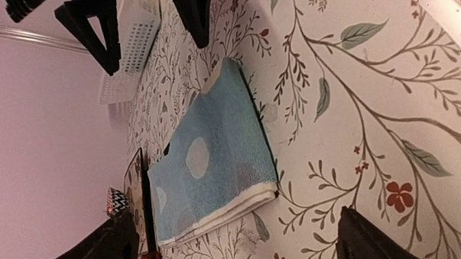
What is the forward (approach-axis) distance from the jaw tips to the floral table covering @ column 368, row 95? (Unit: inches) -> 2.2
How far is the towel @ column 213, row 176 from where the fingertips are? (Unit: inches) -> 5.5
Left/right offset of the floral table covering @ column 368, row 95 with respect to the end effector? (Unit: inches) Count right as positive. -> 2.8
Hand frame: the floral table covering @ column 368, row 95's up/down offset from the tool axis? (Unit: inches) Use signs: + is down. -> -1.2
